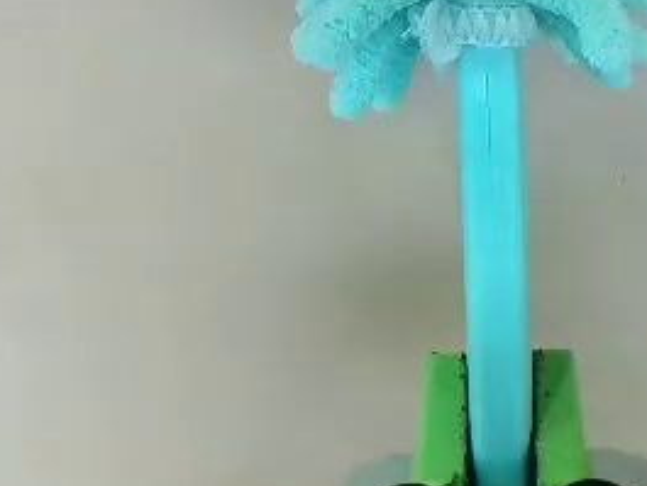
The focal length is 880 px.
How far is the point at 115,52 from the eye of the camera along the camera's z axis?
0.284 m

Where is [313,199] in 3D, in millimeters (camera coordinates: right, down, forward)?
(-3, -14, 285)

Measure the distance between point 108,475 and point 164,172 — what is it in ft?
0.402

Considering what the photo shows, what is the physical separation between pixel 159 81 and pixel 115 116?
20 mm

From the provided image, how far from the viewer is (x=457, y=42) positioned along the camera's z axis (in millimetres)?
112

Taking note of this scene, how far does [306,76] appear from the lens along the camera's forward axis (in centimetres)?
27.4

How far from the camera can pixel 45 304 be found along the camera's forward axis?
31.4 cm

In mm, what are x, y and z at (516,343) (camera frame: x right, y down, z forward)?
(27, 14, 121)

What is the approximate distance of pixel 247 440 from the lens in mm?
312

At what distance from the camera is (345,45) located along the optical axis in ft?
0.379

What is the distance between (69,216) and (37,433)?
9.1 cm

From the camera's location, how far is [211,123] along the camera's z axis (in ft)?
0.933

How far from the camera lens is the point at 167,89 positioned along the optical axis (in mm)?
284

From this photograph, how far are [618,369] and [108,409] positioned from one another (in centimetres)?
18.3

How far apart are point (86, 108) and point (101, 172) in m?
0.022

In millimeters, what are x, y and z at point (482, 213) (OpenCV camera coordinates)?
(22, -4, 119)

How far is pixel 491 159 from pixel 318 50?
2.8cm

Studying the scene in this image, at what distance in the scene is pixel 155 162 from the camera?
0.292 m
